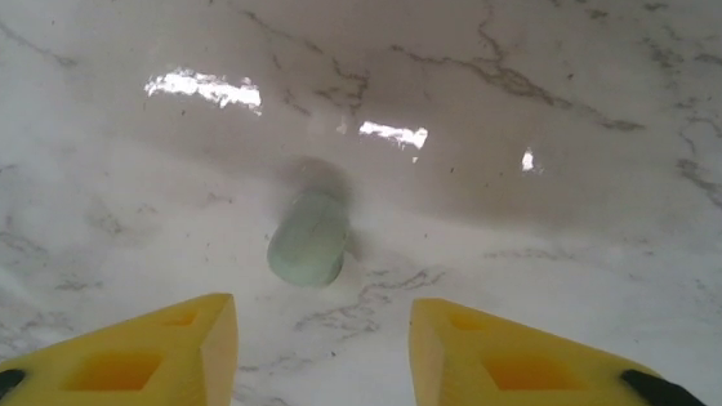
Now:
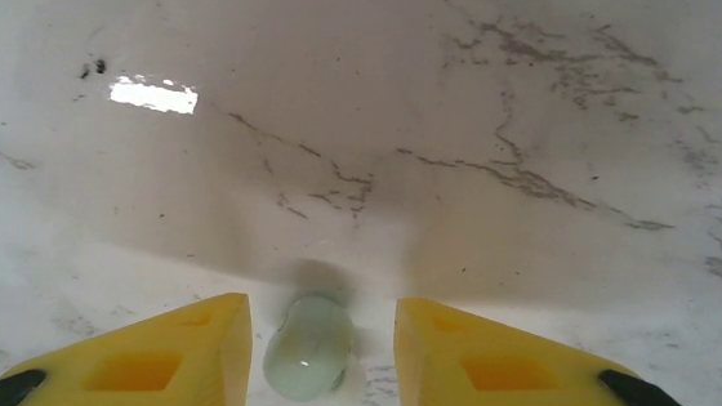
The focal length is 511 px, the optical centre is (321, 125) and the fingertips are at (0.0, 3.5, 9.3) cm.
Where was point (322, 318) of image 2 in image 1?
[321, 209]
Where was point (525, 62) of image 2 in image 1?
out of view
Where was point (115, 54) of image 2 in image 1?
out of view
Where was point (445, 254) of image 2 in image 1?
[435, 154]
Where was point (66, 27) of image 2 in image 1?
out of view
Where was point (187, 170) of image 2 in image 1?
[206, 67]
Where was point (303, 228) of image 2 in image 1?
[307, 126]
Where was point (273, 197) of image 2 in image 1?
[281, 94]
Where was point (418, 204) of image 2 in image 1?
[409, 101]
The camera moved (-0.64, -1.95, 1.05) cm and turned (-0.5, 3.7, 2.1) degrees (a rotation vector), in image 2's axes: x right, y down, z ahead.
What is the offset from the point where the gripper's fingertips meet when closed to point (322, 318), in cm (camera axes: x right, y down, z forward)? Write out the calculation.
Same point in image 1: (321, 209)
Lens distortion: small
Without the rotation = (321, 209) rotated by (0.5, -3.7, -2.1) degrees = (291, 205)
Parallax in y = 205 - 318 = -113 px
Pixels from centre = 205 - 125 = 80 px
Depth = (focal length · move down - pixels from centre · move ahead) / parallax = (511 · (-1.95) - 80 · 1.05) / (-113) = (-996.45 - 84) / (-113) = -1080.45 / (-113) = 9.6 cm
Right of the camera = (x - centre x) · depth / focal length = (322 - 321) · 9.6 / 511 = 0.0 cm
Down from the camera = (y - centre y) · depth / focal length = (318 - 125) · 9.6 / 511 = 3.6 cm
Offset = (right, down, depth) - fingertips = (0.0, 3.6, 9.6) - (0.0, 3.5, 9.3) = (0.0, 0.1, 0.3) cm
If I closed now, would that point be between the fingertips? yes
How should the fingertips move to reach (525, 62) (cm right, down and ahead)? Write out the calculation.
Same point in image 1: out of view, so can't triangulate
Depth ≈ 7.3 cm
Right of the camera = (x - centre x) · depth / focal length = (525 - 321) · 7.3 / 511 = 2.9 cm
Down from the camera = (y - centre y) · depth / focal length = (62 - 125) · 7.3 / 511 = -0.9 cm
Offset = (right, down, depth) - fingertips = (2.9, -0.9, 7.3) - (0.0, 3.5, 9.3) = (2.9, -4.4, -2.0) cm
If I closed now, would that point be between the fingertips? no
